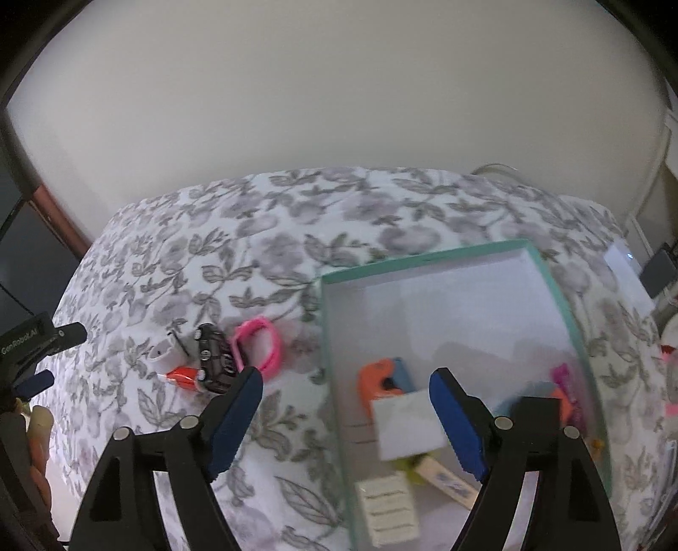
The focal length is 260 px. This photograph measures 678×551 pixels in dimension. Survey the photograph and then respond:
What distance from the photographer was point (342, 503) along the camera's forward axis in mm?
161

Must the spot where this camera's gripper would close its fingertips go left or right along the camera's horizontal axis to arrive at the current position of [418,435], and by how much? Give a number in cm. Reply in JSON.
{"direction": "right", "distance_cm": 4.5}

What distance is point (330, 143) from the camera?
37.8 centimetres

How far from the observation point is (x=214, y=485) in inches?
6.89

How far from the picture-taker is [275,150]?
405mm

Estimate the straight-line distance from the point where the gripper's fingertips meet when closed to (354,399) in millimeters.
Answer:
89

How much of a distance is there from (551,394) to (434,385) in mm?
147

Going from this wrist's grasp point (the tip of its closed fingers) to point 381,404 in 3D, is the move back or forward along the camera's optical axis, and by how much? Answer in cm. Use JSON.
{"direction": "forward", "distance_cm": 2.5}

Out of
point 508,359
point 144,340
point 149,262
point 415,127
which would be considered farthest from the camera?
point 149,262

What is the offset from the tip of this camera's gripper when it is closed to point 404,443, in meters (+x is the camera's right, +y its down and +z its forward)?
(0.036, 0.052, 0.010)

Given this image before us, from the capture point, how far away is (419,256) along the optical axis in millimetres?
236

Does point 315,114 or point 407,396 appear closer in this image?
point 407,396

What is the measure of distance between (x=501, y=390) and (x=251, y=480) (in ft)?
0.755

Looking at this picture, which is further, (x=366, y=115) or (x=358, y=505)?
(x=366, y=115)

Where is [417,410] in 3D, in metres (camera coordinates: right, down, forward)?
(0.046, 0.070, 0.148)

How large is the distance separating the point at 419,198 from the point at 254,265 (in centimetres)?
23.0

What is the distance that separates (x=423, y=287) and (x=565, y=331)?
0.156 meters

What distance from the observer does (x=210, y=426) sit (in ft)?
0.219

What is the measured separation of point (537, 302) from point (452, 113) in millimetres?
291

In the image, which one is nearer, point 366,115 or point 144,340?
point 144,340

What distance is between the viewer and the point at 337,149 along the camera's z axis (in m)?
0.387

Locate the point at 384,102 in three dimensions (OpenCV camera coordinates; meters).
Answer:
(0.060, -0.291, 0.304)

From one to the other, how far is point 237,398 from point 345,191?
328 mm

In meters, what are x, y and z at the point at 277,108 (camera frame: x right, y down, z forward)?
(-0.109, -0.313, 0.336)

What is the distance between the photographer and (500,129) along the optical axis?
0.928 feet

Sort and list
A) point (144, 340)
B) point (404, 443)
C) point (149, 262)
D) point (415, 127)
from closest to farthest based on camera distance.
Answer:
point (404, 443) < point (144, 340) < point (415, 127) < point (149, 262)

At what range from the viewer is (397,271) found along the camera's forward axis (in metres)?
0.247
